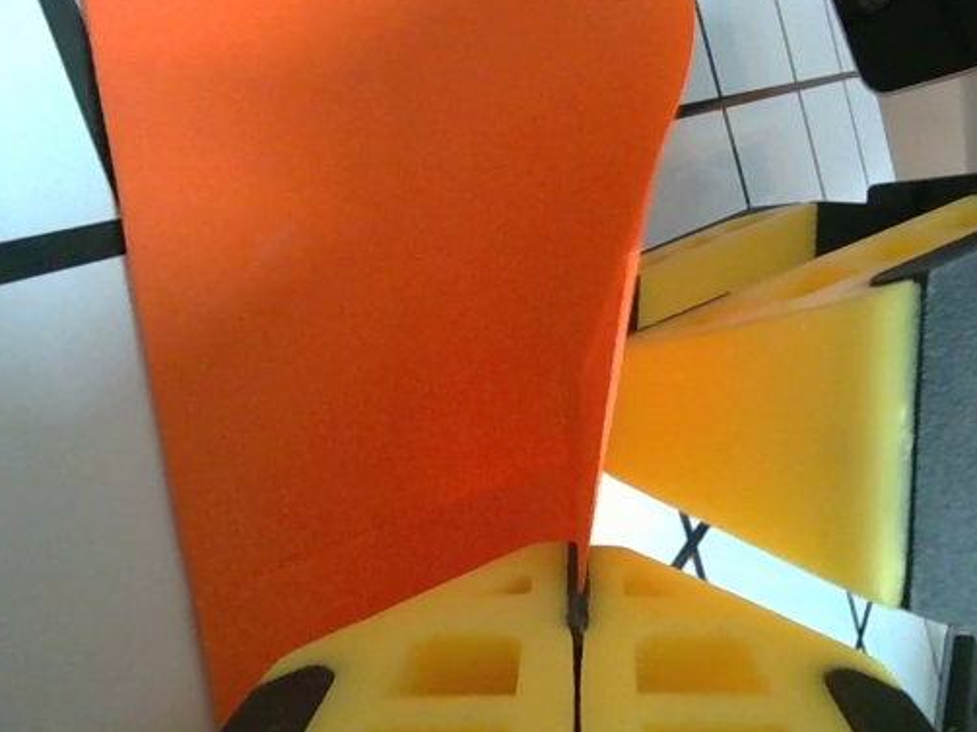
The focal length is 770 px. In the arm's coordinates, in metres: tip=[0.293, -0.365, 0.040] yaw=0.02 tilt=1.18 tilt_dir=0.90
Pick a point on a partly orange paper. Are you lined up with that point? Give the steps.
Partly orange paper: at (391, 86)
Where the gripper would land if lowered straight down: (450, 581)
Gap right in the picture ≈ -0.016 m
Gap up in the picture ≈ 0.071 m
Picture right, in the arm's axes = (cos(yaw), sin(yaw)) = (cos(0.02), sin(0.02)) = (1.000, 0.020)
Picture up, in the arm's axes = (-sin(yaw), cos(yaw)) = (-0.020, 1.000)
Move = gap right × picture right + gap up × picture up = -0.016 × (1.000, 0.020) + 0.071 × (-0.020, 1.000) = (-0.017, 0.071) m
Goal = tip + move = (0.293, -0.365) + (-0.017, 0.071) = (0.276, -0.294) m
Length of the move = √((-0.017)² + 0.071²) = 0.073 m
Lined up (within 0.02 m)? 0.073 ≥ 0.02, so no
